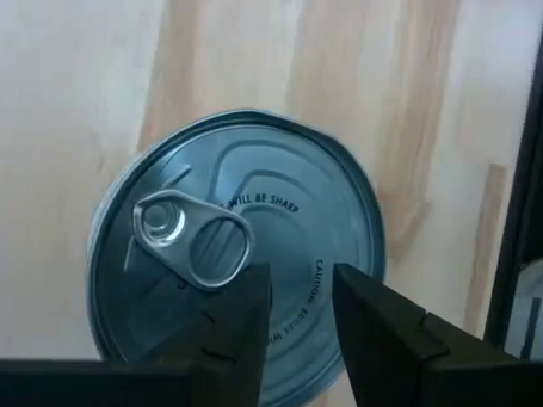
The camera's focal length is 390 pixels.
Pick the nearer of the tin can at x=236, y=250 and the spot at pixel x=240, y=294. spot at pixel x=240, y=294
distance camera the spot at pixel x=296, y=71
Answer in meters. 0.121
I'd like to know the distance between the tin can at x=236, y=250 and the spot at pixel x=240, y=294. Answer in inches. 1.1
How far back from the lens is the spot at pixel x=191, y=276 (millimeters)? 103
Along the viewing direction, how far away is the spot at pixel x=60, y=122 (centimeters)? 9.5
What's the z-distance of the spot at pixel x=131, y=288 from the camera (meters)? 0.100
